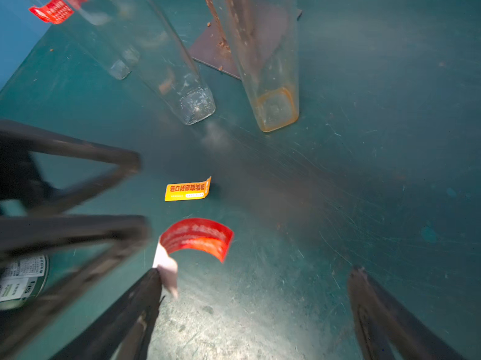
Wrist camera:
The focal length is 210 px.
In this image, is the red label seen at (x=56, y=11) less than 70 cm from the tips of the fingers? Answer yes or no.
yes
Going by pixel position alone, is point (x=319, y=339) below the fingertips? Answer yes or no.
Yes.
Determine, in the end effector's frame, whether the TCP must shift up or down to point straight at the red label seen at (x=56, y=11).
To aim directly at the red label seen at (x=56, y=11), the end effector must shift, in its own frame, up.
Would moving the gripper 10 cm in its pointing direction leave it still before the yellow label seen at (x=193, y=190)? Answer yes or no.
yes
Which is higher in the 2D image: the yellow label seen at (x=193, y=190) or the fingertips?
The yellow label seen at (x=193, y=190) is higher in the 2D image.
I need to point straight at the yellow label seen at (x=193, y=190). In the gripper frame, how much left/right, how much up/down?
You'd move 75 mm to the left and 59 mm down.
